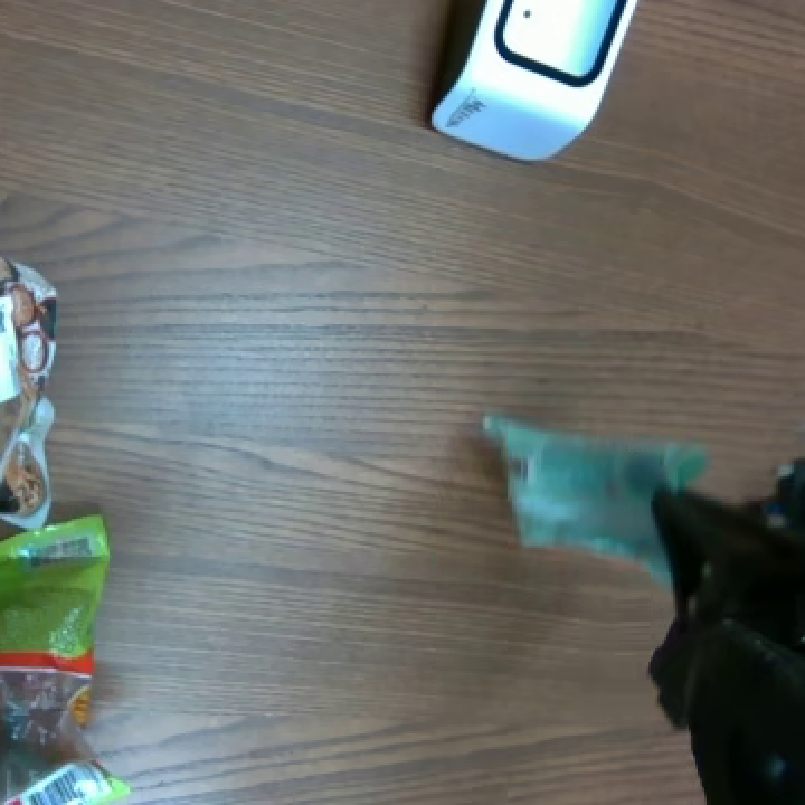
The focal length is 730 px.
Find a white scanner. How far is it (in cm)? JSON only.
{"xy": [533, 48], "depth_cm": 41.8}
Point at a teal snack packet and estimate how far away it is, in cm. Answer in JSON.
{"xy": [584, 479], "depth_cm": 41.8}
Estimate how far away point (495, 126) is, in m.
0.453
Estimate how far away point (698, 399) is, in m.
0.524
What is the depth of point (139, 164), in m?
0.425
